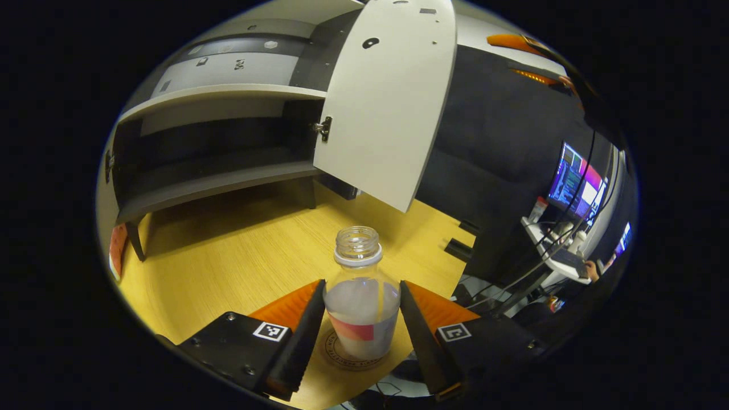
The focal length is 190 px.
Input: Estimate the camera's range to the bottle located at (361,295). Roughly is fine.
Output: 10 centimetres
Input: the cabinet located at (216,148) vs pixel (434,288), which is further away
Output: the cabinet located at (216,148)
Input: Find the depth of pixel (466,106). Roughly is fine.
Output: 73 centimetres
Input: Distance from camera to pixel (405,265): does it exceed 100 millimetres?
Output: yes
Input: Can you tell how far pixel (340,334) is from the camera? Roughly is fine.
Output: 11 centimetres
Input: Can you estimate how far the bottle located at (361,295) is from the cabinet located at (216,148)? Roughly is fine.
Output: 51 centimetres
